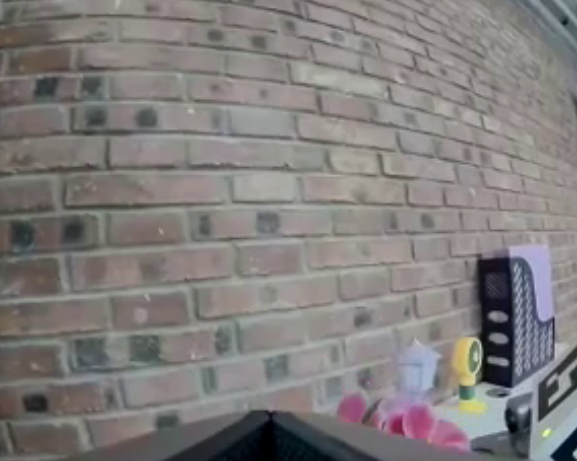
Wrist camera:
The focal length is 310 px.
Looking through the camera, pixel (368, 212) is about 579 millimetres away.
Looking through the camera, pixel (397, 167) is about 628 millimetres away.
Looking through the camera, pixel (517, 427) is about 148 millimetres away.
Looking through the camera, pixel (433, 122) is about 708 millimetres away.
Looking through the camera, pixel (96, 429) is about 338 millimetres away.
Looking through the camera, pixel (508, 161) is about 842 millimetres away.
